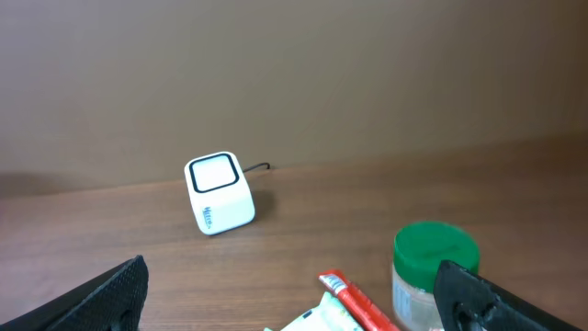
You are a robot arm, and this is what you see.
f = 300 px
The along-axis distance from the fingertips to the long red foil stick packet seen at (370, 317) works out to 114 mm.
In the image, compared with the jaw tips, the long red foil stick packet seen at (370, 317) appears lower.
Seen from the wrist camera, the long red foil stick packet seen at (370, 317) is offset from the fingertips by 71 mm right.
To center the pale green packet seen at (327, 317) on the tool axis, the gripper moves 31 mm right and 154 mm down.
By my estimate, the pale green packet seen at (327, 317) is 254 mm from the camera.
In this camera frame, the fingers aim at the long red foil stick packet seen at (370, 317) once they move down.
